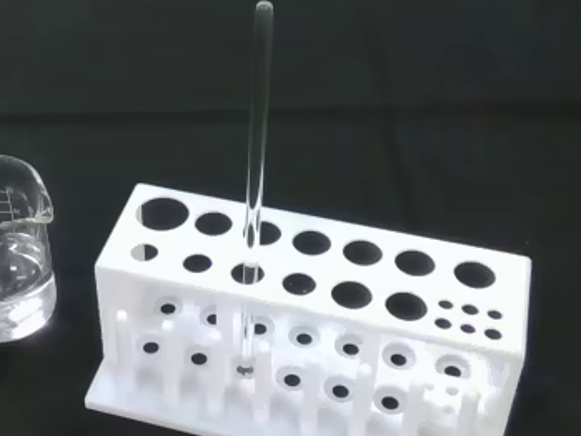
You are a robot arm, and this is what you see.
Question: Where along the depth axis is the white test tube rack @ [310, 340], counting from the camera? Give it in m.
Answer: 0.569 metres.

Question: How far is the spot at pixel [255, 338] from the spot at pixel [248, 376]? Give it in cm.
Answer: 3.5 centimetres.

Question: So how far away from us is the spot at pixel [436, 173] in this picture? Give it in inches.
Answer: 29.5 inches.

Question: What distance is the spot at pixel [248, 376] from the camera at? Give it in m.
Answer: 0.595 metres.

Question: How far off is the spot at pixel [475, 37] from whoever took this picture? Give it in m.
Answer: 0.881 metres.

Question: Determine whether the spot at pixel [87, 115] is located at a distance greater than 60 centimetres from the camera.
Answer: Yes.

